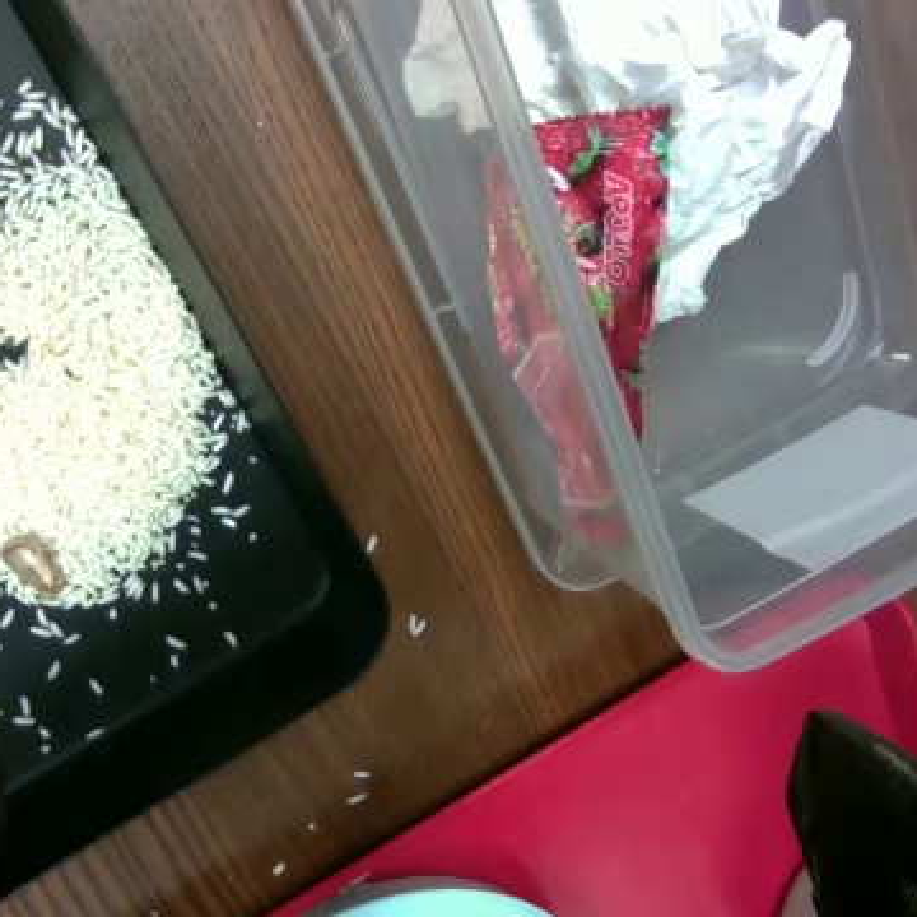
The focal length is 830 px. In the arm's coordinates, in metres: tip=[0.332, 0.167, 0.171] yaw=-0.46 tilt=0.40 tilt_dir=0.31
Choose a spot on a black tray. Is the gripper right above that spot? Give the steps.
Black tray: at (296, 594)
Going straight down, the gripper lands at: (232, 468)
Offset right in the picture ≈ 0.020 m
Offset up in the picture ≈ -0.046 m
Picture right, in the arm's axes = (cos(yaw), sin(yaw)) = (cos(-0.46), sin(-0.46)) = (0.896, -0.444)
Picture up, in the arm's axes = (-sin(yaw), cos(yaw)) = (0.444, 0.896)
Move = offset right × picture right + offset up × picture up = 0.020 × (0.896, -0.444) + (-0.046) × (0.444, 0.896) = (-0.003, -0.050) m
Target = tip + move = (0.332, 0.167) + (-0.003, -0.050) = (0.329, 0.117) m
Distance to move = √((-0.003)² + (-0.050)²) = 0.050 m
Lined up (within 0.02 m)? 0.050 ≥ 0.02, so no
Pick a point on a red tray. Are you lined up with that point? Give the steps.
Red tray: at (630, 824)
Going straight down, the gripper lands at: (232, 468)
Offset right in the picture ≈ 0.160 m
Offset up in the picture ≈ -0.159 m
Picture right, in the arm's axes = (cos(yaw), sin(yaw)) = (cos(-0.46), sin(-0.46)) = (0.896, -0.444)
Picture up, in the arm's axes = (-sin(yaw), cos(yaw)) = (0.444, 0.896)
Move = offset right × picture right + offset up × picture up = 0.160 × (0.896, -0.444) + (-0.159) × (0.444, 0.896) = (0.073, -0.214) m
Target = tip + move = (0.332, 0.167) + (0.073, -0.214) = (0.405, -0.047) m
Distance to move = √(0.073² + (-0.214)²) = 0.226 m
Lined up (within 0.02 m)? 0.226 ≥ 0.02, so no
